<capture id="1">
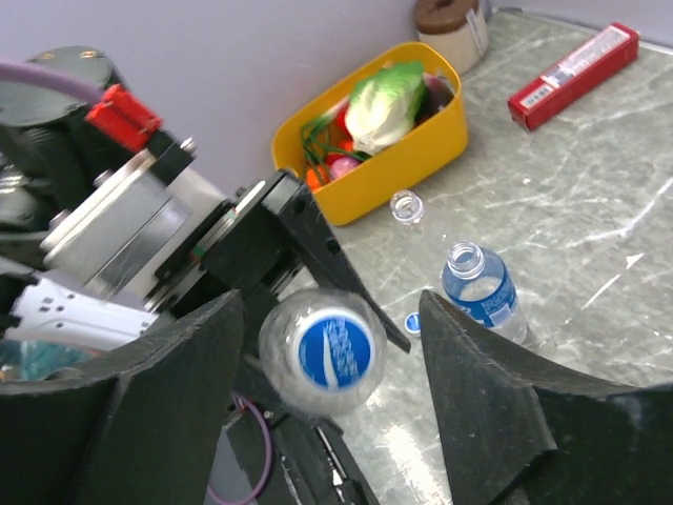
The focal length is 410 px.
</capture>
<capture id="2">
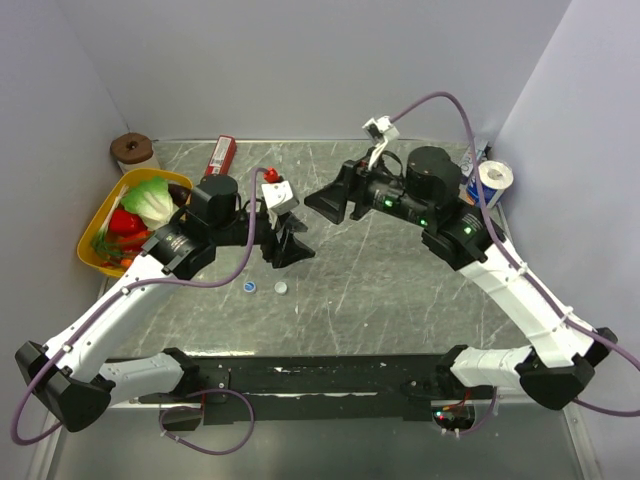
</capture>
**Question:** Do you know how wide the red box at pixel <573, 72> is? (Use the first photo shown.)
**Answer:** 62 millimeters

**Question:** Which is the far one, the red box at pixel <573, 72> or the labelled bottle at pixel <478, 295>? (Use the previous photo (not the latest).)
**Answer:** the red box

